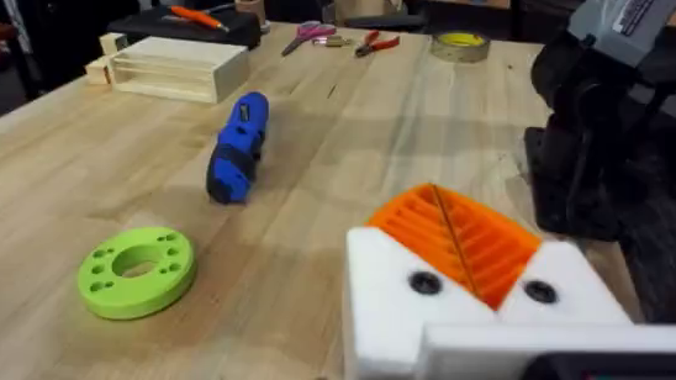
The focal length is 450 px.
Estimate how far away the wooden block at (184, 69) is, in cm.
68.5
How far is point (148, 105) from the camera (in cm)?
65.6
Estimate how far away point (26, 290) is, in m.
0.363
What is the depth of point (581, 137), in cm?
42.3
